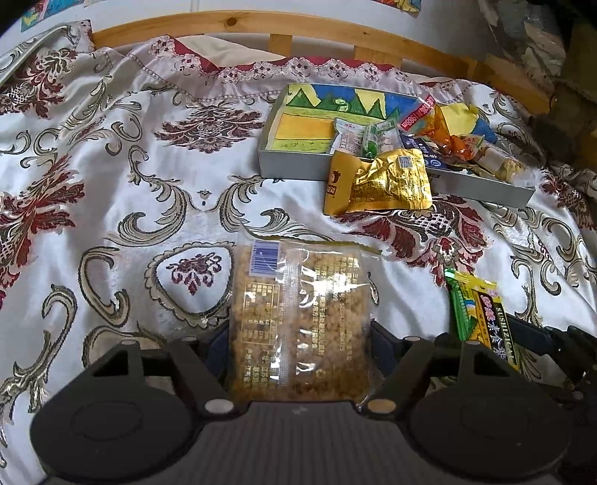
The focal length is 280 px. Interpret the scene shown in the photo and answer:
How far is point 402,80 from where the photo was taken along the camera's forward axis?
43.7 centimetres

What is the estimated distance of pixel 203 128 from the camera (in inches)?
13.66

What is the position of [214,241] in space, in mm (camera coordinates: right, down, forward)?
(-66, -13, 203)

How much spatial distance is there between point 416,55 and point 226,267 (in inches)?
26.14

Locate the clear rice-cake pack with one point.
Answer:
(298,317)

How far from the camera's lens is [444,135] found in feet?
0.97

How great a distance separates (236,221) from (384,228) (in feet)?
0.41

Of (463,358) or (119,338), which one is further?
(119,338)

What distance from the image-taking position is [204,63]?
353 millimetres

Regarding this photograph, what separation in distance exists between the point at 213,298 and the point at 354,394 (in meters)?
0.09

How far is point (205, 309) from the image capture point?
14.2 centimetres

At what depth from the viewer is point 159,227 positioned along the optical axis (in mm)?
205

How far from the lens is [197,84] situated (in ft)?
1.26

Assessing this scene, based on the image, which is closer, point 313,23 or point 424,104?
point 424,104

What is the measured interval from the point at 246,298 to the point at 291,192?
0.16 m

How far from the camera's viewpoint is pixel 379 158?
0.819ft

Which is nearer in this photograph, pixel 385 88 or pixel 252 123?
pixel 252 123

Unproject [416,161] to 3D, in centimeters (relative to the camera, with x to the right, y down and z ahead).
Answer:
(11.3, -9.5, 24.1)
